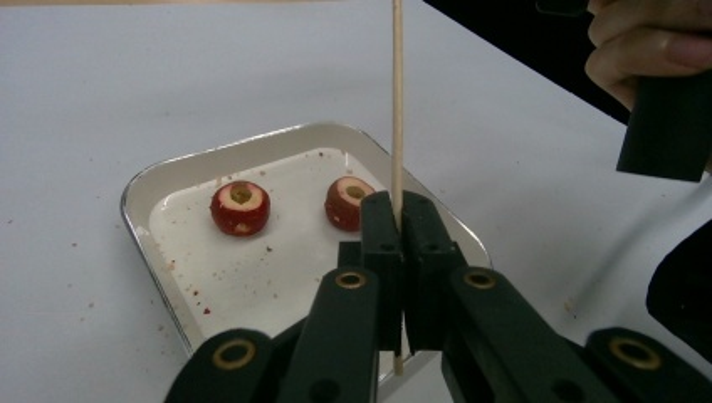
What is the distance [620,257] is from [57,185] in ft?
1.13

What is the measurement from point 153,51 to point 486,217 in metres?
0.29

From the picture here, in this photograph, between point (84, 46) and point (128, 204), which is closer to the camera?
point (128, 204)

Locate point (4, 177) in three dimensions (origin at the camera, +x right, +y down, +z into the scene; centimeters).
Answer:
(-18.0, -1.3, 18.5)

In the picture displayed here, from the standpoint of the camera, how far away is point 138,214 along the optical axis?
0.18m

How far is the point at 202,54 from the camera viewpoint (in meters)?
0.31

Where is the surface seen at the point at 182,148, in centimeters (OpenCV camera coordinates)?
(-10.9, -3.3, 22.7)

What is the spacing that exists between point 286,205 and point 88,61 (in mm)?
198

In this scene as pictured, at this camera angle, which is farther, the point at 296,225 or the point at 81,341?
the point at 296,225

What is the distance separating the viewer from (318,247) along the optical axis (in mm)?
195

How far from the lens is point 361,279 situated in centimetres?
6.7

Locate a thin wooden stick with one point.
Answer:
[398, 93]

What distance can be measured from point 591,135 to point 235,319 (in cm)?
37.9

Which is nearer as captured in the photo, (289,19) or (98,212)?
(98,212)

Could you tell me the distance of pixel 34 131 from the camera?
0.688ft

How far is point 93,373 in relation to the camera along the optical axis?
5.36 inches

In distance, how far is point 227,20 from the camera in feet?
1.18

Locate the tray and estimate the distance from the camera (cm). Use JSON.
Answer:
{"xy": [146, 180], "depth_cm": 18.4}

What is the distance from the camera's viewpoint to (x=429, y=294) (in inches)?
2.77
